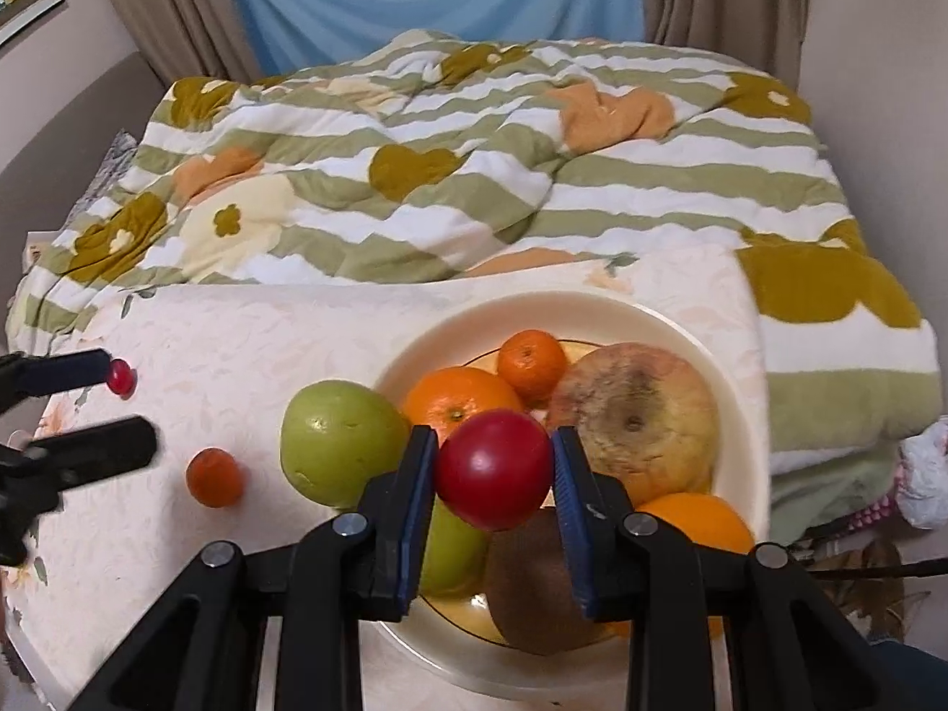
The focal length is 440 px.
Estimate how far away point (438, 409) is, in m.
0.187
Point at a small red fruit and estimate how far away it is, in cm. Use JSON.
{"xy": [123, 378], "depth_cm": 28.9}
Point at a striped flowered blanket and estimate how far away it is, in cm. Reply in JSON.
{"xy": [436, 156], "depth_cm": 66.8}
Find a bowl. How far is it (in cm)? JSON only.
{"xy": [475, 658], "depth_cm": 14.7}
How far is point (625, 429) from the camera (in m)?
0.156
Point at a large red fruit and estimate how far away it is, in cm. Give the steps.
Location: (496, 463)
Endpoints: (456, 428), (537, 509)
Apparent size = √((537 − 456)² + (509 − 428)²) = 115 px
Real size ≈ 2.9 cm
Distance = focal length × real size / apparent size = 440 × 2.9 / 115 = 11.1 cm
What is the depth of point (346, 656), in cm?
4.7
